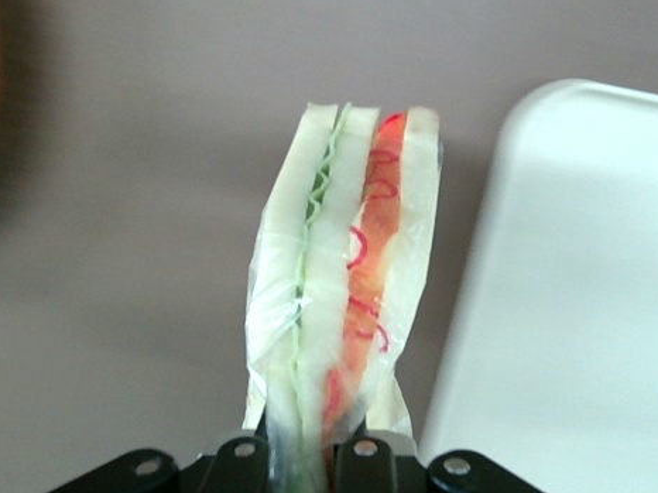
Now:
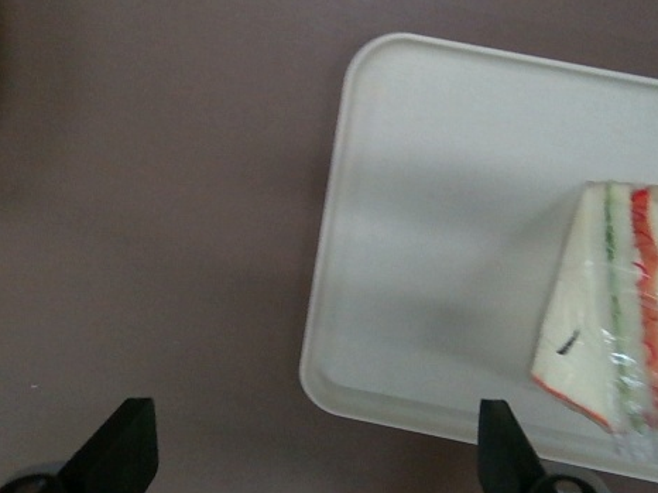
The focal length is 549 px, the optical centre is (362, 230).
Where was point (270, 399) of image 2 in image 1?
out of view
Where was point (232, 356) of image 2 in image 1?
hidden
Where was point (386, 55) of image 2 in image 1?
[567, 108]
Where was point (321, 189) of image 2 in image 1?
[470, 262]
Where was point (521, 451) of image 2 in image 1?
on the gripper
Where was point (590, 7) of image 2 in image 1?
out of view
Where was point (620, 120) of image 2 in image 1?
out of view
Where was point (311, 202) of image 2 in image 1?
[457, 277]
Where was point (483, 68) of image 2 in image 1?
out of view
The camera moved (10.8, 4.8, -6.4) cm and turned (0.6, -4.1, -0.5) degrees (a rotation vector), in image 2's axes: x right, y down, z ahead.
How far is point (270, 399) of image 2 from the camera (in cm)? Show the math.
Same point in image 1: out of view, so can't triangulate
Estimated depth ≈ 41.4 cm
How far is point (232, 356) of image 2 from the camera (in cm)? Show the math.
Same point in image 1: hidden, so can't triangulate
Estimated depth ≈ 40.7 cm
